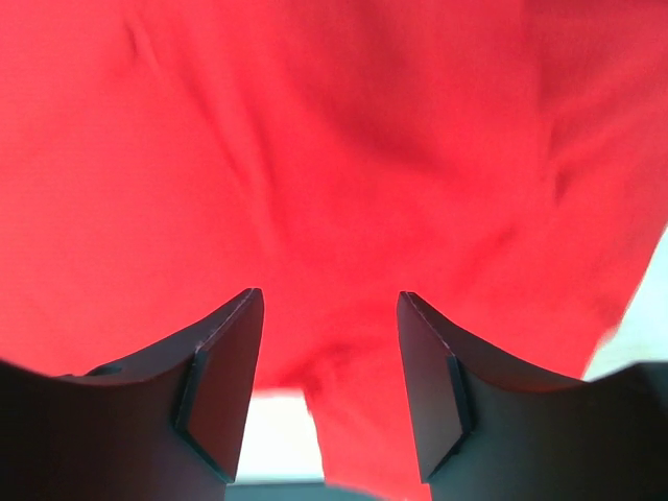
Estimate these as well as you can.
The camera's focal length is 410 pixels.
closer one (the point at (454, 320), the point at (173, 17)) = point at (173, 17)
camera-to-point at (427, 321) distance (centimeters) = 11
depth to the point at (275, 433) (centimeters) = 35
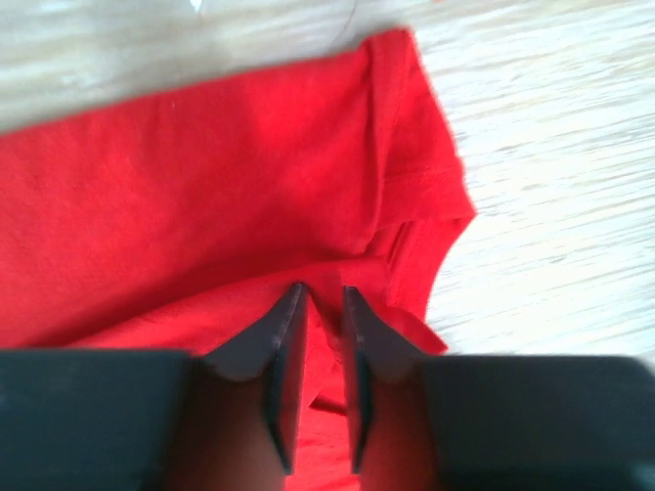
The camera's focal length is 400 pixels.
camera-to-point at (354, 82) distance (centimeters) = 16
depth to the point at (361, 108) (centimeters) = 16
